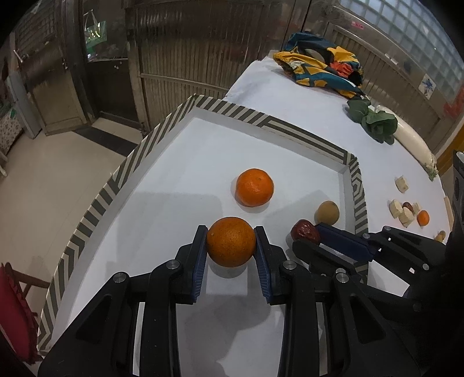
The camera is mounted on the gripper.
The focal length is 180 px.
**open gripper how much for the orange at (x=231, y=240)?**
about 3.0 centimeters

